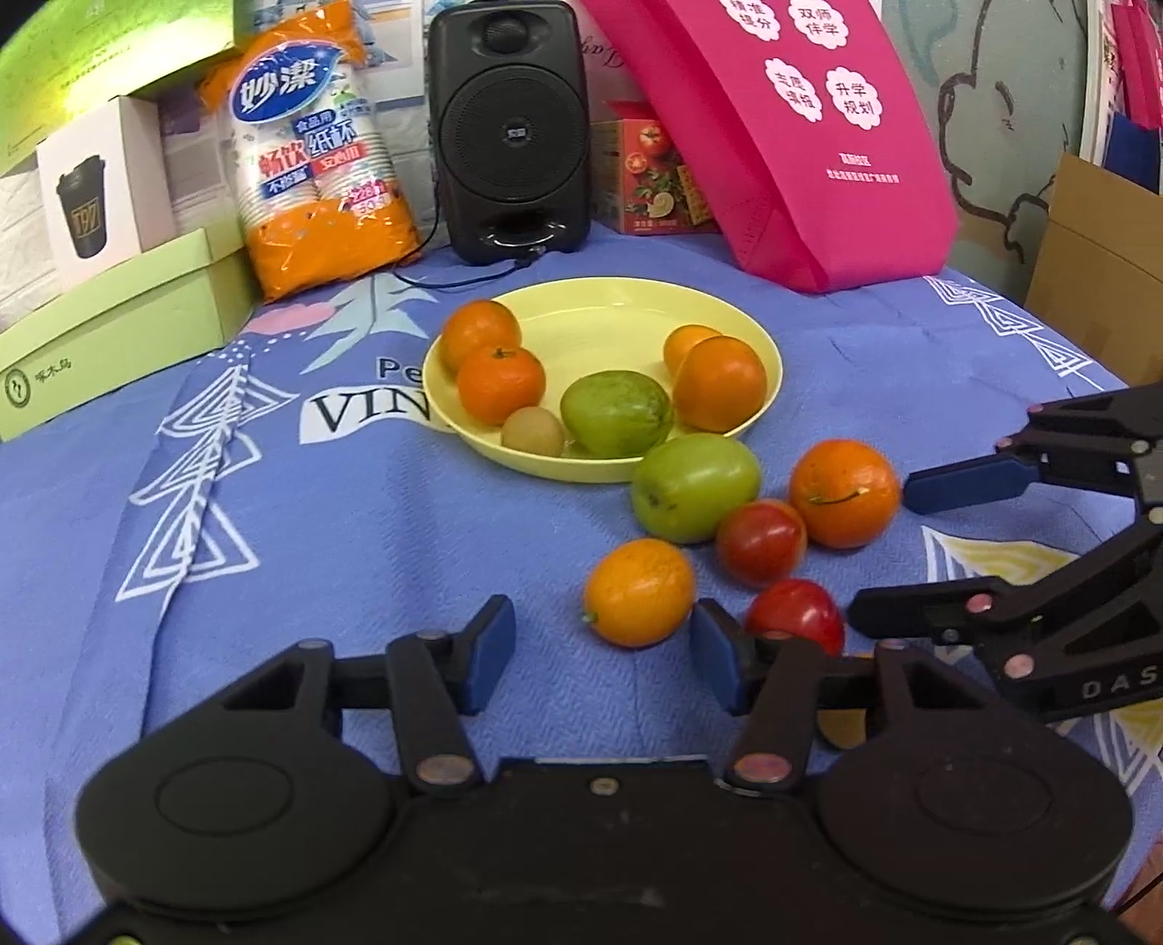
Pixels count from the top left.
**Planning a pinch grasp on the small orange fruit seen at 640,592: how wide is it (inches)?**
Around 1.3 inches.

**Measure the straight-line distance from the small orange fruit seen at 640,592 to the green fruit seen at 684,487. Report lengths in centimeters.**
Around 4.5 centimeters.

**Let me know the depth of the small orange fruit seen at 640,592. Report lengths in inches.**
Around 5.7 inches.

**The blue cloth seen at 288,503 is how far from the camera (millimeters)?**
Around 198 millimeters.

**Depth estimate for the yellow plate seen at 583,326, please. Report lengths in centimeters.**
Around 32.1 centimeters.

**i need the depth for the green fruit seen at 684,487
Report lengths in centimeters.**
Around 17.6 centimeters.

